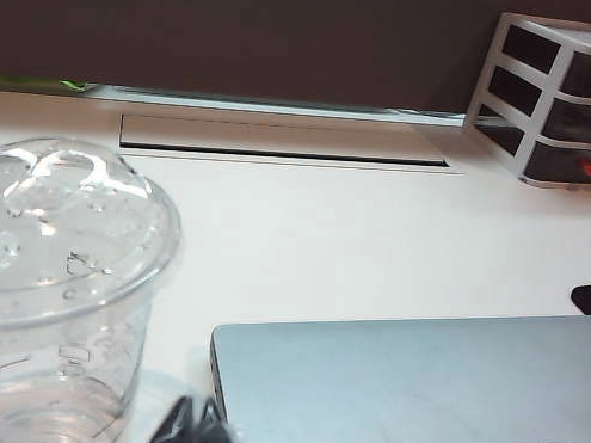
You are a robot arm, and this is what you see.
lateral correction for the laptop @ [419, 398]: right
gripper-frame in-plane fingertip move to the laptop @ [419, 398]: right by 98 mm / down by 153 mm
